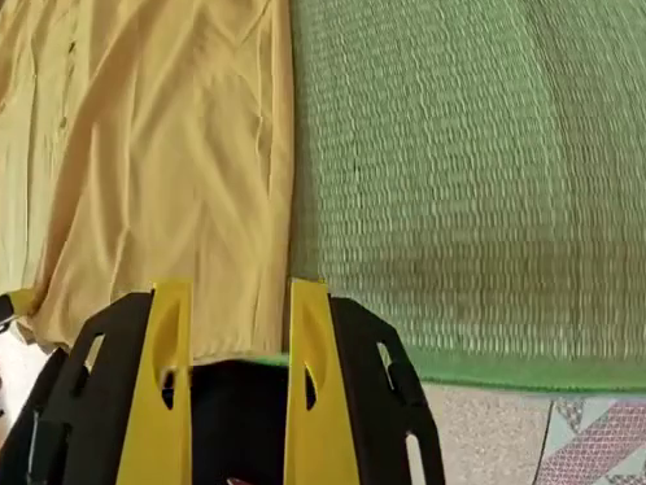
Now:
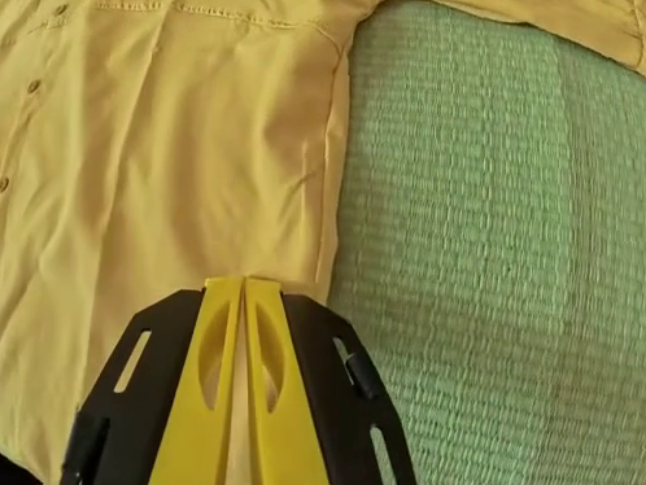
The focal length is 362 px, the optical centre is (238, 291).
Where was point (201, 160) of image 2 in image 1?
[201, 30]
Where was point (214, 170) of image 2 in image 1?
[211, 31]
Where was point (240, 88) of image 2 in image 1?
out of view
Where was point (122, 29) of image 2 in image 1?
out of view
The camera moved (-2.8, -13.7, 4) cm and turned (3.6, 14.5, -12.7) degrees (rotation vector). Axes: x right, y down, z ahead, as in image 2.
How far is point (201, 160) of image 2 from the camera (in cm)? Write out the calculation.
In image 1: (201, 30)
Lens distortion: too large to triangulate
Depth by eye ≈ 24.0 cm
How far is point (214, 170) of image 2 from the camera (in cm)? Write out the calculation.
In image 1: (211, 31)
Lens distortion: too large to triangulate
Depth by eye ≈ 23.6 cm
